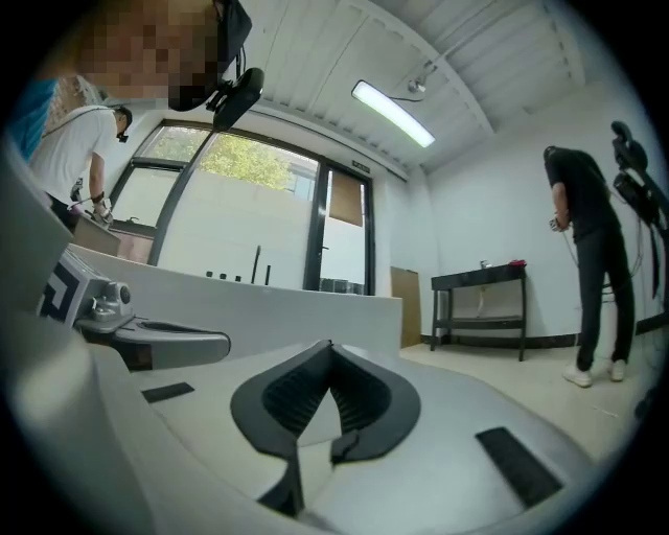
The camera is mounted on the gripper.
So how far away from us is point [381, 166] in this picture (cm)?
228 cm.

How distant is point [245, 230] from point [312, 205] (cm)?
89 cm.

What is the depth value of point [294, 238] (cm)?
178 cm.

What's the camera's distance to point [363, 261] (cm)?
215 cm.

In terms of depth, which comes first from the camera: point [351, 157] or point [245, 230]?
Point [245, 230].

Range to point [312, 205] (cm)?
197 cm.

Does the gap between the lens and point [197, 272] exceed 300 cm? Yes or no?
No.

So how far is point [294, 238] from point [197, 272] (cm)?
109 cm.

